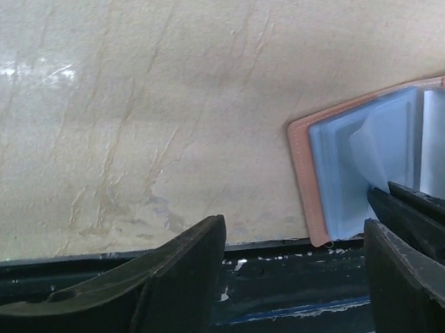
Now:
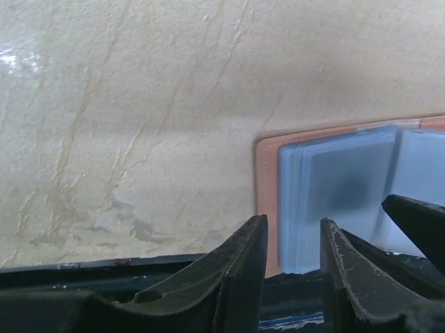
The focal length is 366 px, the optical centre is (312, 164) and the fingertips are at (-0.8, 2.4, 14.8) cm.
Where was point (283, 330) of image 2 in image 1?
[302, 318]
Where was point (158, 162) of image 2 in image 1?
[190, 160]
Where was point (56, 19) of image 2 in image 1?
[108, 38]
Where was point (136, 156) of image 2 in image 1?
[171, 155]
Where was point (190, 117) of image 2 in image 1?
[218, 119]
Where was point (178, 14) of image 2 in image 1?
[209, 30]
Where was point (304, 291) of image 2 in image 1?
[321, 281]
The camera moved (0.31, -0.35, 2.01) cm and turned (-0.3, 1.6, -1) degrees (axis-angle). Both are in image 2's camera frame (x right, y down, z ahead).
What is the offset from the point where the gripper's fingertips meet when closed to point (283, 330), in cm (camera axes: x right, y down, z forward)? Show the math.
Match in image 1: (302, 318)
Lens distortion: small, but there's too little parallax to triangulate reliably
Estimated depth: about 28.3 cm
Right of the camera: about -2.3 cm
Down from the camera: about 13.0 cm
From the fingertips = (right, down, depth) - fingertips = (-2.3, 13.0, 28.3) - (-0.8, 2.4, 14.8) = (-1.5, 10.6, 13.5) cm
Would closing now pinch that exact spot? no
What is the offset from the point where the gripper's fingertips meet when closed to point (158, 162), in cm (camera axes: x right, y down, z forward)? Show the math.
Match in image 1: (190, 160)
Lens distortion: small
Without the rotation = (190, 160) rotated by (0.3, -1.6, 1) degrees = (179, 156)
Parallax in x = 179 - 158 = 21 px
Pixels from centre = 179 - 312 = -133 px
Depth = (focal length * move right - pixels from centre * move ahead) / parallax = (366 * 0.31 - (-133) * 2.01) / 21 = (113.46 - (-267.33)) / 21 = 380.79 / 21 = 18.1 cm
Right of the camera = (x - centre x) * depth / focal length = (158 - 312) * 18.1 / 366 = -7.6 cm
Down from the camera = (y - centre y) * depth / focal length = (162 - 164) * 18.1 / 366 = -0.1 cm
From the fingertips = (right, down, depth) - fingertips = (-7.6, -0.1, 18.1) - (-0.8, 2.4, 14.8) = (-6.8, -2.5, 3.3) cm
Would closing now pinch that exact spot? no
